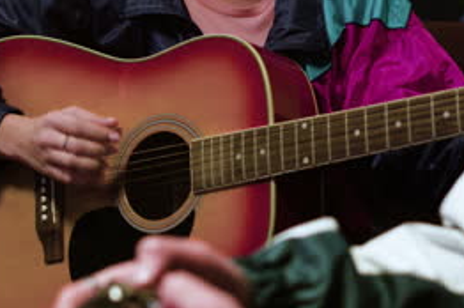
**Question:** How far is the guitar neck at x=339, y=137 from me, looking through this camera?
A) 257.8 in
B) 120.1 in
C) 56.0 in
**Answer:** C)

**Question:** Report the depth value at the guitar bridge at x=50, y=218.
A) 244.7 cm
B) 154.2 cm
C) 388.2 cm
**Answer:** B)

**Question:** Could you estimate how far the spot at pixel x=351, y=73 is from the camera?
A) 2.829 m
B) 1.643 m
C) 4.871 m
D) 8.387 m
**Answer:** B)

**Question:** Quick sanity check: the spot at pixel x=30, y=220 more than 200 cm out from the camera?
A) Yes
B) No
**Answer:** B)

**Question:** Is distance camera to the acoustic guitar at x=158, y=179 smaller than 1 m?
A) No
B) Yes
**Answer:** A)

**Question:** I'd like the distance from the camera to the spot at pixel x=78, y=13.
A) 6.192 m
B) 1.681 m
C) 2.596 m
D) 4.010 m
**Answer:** B)

